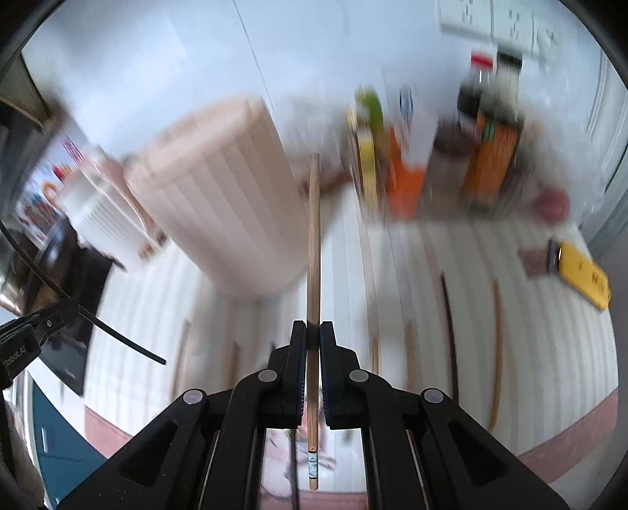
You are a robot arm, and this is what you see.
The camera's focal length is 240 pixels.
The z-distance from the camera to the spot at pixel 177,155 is 17.0 centimeters.
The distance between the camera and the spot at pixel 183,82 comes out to 27.6 centimeters.
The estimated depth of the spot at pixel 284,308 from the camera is 31.3 centimeters.
